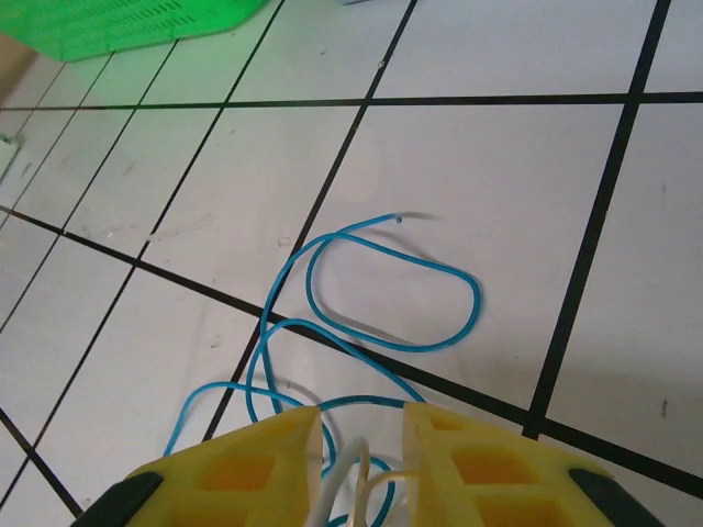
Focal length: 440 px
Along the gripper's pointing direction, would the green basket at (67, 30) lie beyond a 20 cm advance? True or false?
True.
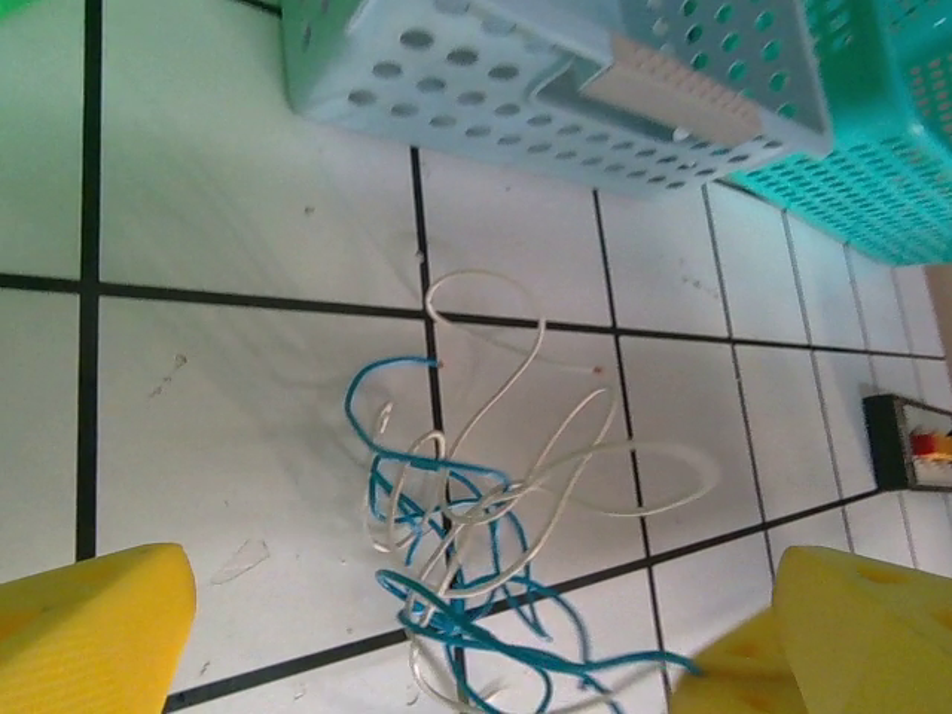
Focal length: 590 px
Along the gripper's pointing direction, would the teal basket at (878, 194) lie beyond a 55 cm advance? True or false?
False.
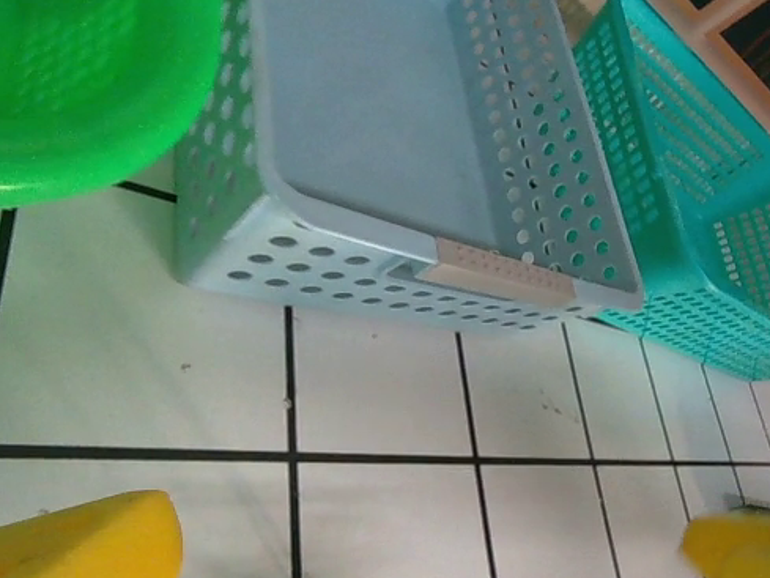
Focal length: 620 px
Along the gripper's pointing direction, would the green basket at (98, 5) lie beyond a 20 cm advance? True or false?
False.
